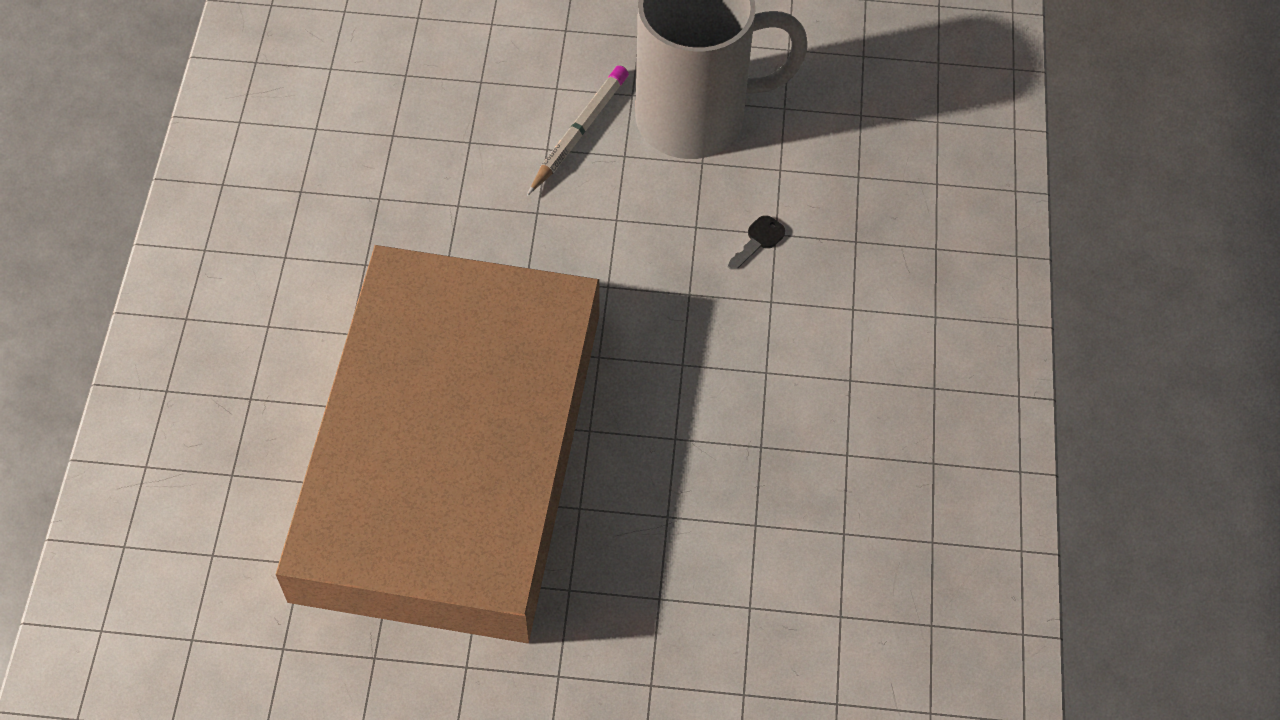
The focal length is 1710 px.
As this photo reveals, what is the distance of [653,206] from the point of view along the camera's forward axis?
107.3 centimetres

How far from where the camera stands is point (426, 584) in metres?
0.898

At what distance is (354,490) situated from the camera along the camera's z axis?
36.40 inches

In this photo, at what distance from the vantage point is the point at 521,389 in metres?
0.958

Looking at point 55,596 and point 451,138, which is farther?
point 451,138

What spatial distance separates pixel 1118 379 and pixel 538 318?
1.074 meters

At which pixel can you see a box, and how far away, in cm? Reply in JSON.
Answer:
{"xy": [444, 445], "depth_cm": 93.9}

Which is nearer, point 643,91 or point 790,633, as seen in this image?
point 790,633

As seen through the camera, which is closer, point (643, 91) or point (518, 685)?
point (518, 685)

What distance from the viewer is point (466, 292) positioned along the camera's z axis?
98.9 centimetres

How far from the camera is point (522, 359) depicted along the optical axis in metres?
0.967

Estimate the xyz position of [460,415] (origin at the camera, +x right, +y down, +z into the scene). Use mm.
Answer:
(-100, 31, 949)

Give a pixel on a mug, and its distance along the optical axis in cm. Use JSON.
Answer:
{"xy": [702, 81], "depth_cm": 102.5}

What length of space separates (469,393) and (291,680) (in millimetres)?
183

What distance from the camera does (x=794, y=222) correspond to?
1.068 m

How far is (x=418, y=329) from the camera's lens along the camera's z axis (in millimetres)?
976

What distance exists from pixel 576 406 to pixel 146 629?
26.6 cm

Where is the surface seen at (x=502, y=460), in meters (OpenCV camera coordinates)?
(-0.075, 0.055, 0.935)
